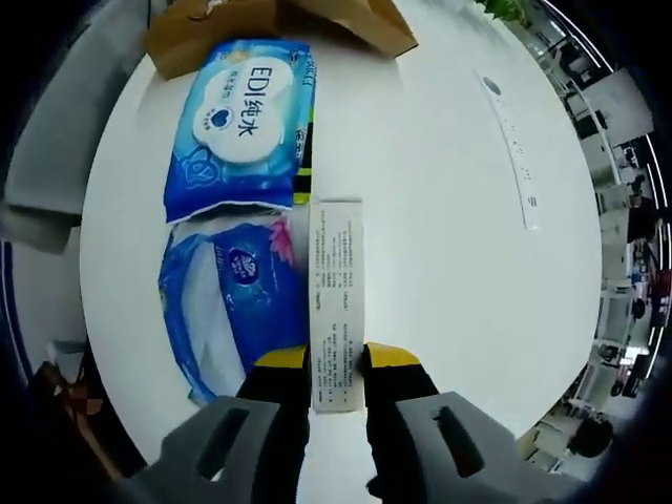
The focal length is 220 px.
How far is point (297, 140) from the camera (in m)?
0.139
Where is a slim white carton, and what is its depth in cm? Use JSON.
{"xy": [336, 300], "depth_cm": 10.3}
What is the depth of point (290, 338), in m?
0.111
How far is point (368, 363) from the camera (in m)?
0.090
